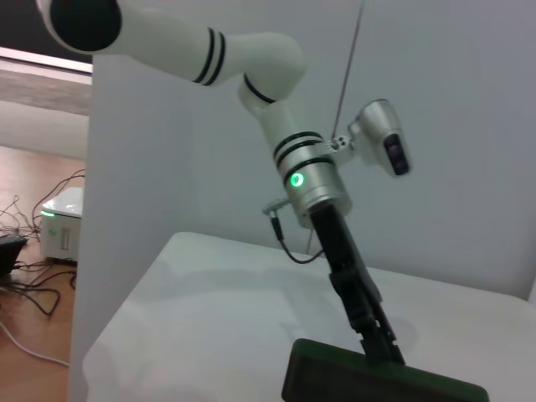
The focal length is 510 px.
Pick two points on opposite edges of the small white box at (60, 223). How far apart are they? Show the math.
Physical size ≈ 32.3 cm
Edge pixels: (58, 258), (62, 191)
Size in the image = √((62 - 58)² + (258 - 191)²) = 67 px
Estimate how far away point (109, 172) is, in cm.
83.0
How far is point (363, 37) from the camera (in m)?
0.754
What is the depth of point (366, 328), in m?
0.441
